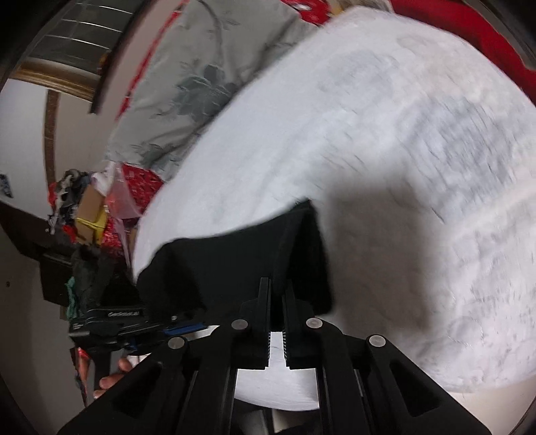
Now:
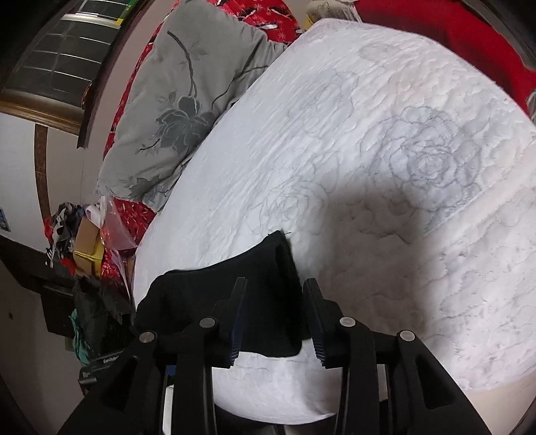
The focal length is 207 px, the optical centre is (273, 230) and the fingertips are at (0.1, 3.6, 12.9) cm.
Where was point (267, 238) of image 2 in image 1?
[294, 208]
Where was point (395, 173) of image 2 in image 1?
[434, 153]
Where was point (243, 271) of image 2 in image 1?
[265, 240]
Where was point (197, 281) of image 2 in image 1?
[208, 250]
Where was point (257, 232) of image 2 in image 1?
[282, 200]
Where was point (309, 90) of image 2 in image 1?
[346, 68]
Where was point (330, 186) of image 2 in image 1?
[368, 159]
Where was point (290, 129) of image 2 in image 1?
[324, 102]
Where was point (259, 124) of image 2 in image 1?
[289, 96]
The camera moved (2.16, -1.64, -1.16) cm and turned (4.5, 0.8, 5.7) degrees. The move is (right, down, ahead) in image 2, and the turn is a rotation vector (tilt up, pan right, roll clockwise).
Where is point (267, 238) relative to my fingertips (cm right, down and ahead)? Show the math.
Same point in image 1: (294, 208)
Lens distortion: small
With the camera's turn undone = (294, 208) rotated by (-4.5, -0.8, -5.7) degrees = (290, 223)
Disparity in x = 290 - 267 = 23 px
Pixels from centre = 290 - 273 = 17 px
Depth = (focal length * move right - pixels from centre * move ahead) / disparity = (207 * 2.16 - 17 * (-1.16)) / 23 = (447.12 - (-19.72)) / 23 = 466.84 / 23 = 20.3 cm
Right of the camera = (x - centre x) * depth / focal length = (267 - 273) * 20.3 / 207 = -0.6 cm
Down from the camera = (y - centre y) * depth / focal length = (238 - 230) * 20.3 / 207 = 0.8 cm
Offset = (right, down, depth) - fingertips = (-0.6, 0.8, 20.3) - (0.1, 3.6, 12.9) = (-0.7, -2.8, 7.4) cm
Would closing now pinch that exact spot? no
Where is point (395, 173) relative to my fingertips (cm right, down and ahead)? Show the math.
Same point in image 1: (434, 153)
Lens distortion: too large to triangulate
Depth ~ 12.7 cm
Right of the camera ~ 8.8 cm
Down from the camera ~ -4.1 cm
Offset = (right, down, depth) - fingertips = (8.8, -4.1, 12.7) - (0.1, 3.6, 12.9) = (8.7, -7.7, -0.2) cm
Would closing now pinch that exact spot? no
